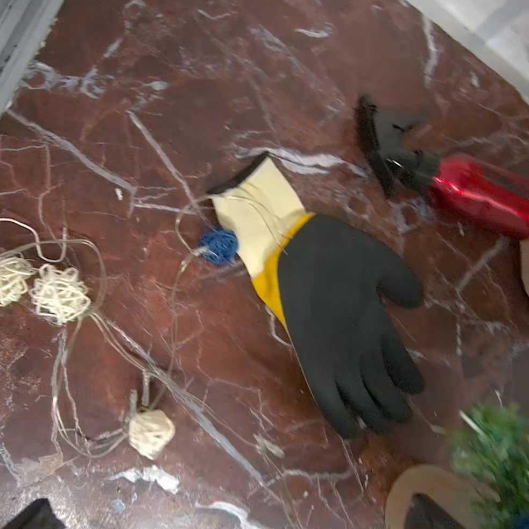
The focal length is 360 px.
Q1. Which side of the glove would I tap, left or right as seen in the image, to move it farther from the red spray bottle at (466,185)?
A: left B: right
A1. B

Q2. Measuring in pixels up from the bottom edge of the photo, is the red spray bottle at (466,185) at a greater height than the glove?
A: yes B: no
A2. A

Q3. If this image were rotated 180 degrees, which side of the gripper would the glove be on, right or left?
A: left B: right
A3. A

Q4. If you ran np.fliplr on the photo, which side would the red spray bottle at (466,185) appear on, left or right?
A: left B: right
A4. A

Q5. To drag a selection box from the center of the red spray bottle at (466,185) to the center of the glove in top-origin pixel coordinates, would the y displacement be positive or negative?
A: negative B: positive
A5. B

